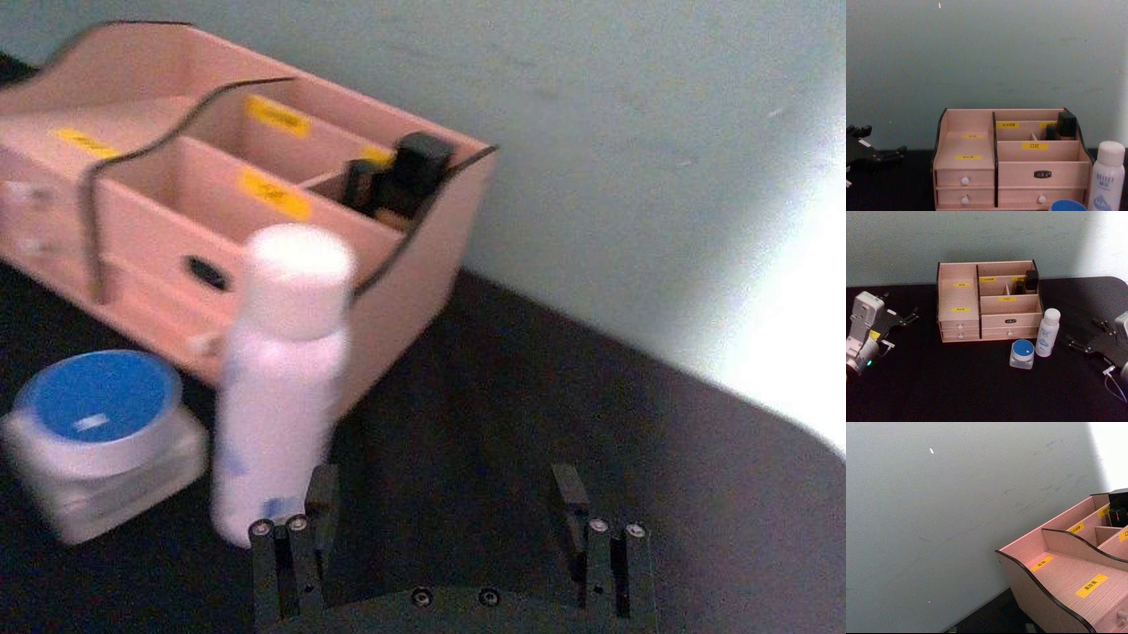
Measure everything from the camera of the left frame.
how far is the bottle at (286, 383) from the jar at (105, 423) in real life
A. 0.02 m
B. 0.01 m
C. 0.09 m
D. 0.04 m
C.
What distance is the bottle at (286, 383) from the camera at?
A. 0.18 m
B. 0.09 m
A.
i need the depth for the spot at pixel (724, 537)
A. 0.16 m
B. 0.61 m
C. 0.32 m
D. 1.18 m
C.
How far is the jar at (105, 423) from where the picture was taken?
A. 0.21 m
B. 0.66 m
C. 0.37 m
A.
